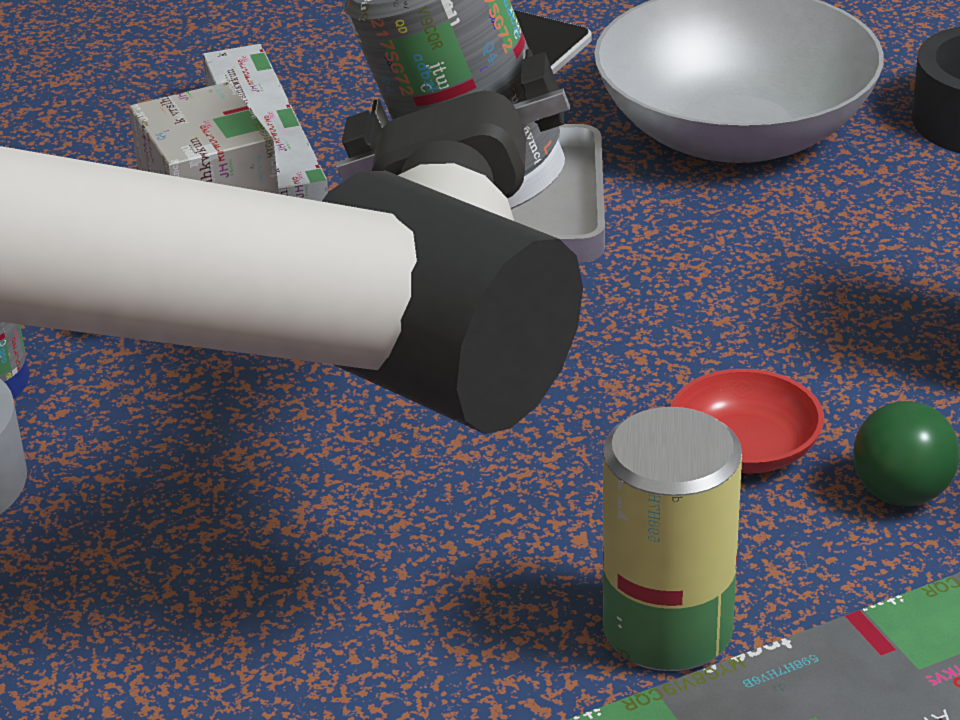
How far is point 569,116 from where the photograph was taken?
1555mm

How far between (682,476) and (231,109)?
0.421 meters

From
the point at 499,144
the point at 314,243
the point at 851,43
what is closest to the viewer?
the point at 314,243

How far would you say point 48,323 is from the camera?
936 mm

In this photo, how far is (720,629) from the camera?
3.607ft

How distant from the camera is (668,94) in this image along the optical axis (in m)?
1.558

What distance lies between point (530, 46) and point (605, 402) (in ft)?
1.384

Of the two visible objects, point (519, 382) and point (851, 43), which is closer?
point (519, 382)

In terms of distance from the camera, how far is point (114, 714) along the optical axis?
3.594 feet

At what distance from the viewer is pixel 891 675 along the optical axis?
41.99 inches

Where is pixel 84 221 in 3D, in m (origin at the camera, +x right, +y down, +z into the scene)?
(-0.163, -0.057, 0.916)

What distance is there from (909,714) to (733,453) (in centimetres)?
14.8

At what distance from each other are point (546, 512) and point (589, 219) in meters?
0.292

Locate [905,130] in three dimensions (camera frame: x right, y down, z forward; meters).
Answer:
(0.293, -0.158, 1.525)

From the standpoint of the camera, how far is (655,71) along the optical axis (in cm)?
156.2

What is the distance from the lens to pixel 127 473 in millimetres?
1248

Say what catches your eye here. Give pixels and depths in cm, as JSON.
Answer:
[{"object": "can", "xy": [670, 537], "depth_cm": 105.0}]

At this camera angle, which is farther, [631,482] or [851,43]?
[851,43]
